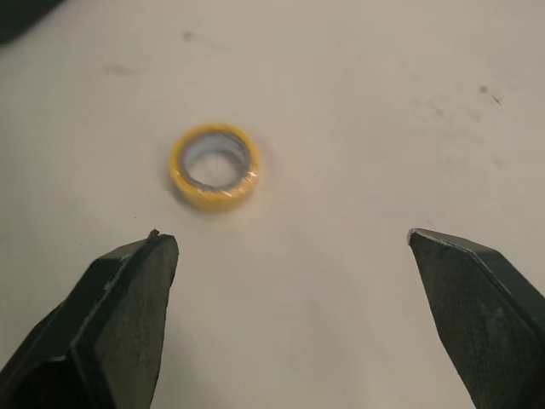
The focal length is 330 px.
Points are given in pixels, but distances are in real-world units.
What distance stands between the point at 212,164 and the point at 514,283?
12.6cm

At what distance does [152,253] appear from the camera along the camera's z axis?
81 mm

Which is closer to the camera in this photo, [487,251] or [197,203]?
[487,251]

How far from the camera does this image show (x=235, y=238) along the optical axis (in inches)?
5.74

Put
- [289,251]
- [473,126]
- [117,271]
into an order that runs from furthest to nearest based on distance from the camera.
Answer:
[473,126] → [289,251] → [117,271]

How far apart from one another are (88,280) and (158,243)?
24 millimetres

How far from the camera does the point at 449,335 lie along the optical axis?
79 mm

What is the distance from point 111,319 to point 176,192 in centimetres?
10.0

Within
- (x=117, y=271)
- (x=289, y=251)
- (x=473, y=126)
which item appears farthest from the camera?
(x=473, y=126)

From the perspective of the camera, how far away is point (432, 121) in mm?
179

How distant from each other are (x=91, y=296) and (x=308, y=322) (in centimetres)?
8.1

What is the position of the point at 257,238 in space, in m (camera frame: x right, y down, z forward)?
(-0.007, 0.014, 0.146)

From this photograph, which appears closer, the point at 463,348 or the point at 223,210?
the point at 463,348

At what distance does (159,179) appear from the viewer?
0.155 meters

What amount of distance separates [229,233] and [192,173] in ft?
0.116

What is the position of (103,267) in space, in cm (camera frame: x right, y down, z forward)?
(-3.6, 1.3, 6.9)

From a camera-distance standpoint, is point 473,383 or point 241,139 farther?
point 241,139

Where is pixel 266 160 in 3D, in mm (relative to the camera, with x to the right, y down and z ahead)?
(-4, -22, 163)

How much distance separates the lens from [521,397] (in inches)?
2.31

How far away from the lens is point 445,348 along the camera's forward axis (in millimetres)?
80

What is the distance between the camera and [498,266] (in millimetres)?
67

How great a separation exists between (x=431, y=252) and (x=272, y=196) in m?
0.081

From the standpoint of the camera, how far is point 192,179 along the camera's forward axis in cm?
15.4
